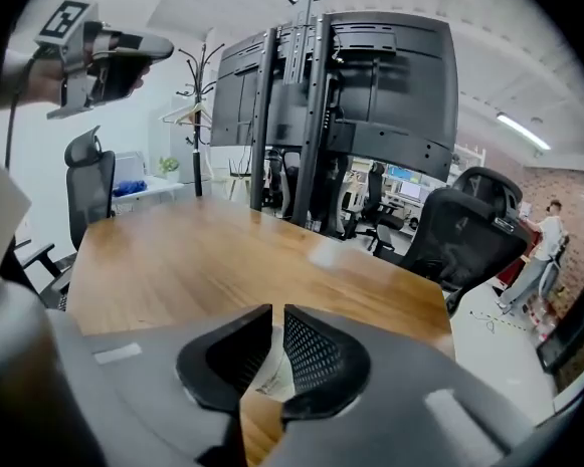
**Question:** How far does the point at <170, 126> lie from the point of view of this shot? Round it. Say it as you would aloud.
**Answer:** Eighty-six centimetres.

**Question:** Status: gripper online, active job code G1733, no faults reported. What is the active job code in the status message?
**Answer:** The code is G1733.

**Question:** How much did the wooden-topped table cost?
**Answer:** I can't tell the table's price from a photo.

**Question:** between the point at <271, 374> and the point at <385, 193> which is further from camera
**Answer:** The point at <385, 193>.

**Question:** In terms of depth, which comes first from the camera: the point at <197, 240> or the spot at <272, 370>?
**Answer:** The spot at <272, 370>.

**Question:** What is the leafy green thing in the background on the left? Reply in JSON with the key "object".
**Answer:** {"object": "plant"}

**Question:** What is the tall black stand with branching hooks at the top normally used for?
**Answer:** It is normally used for hanging up coats, hats and other clothing.

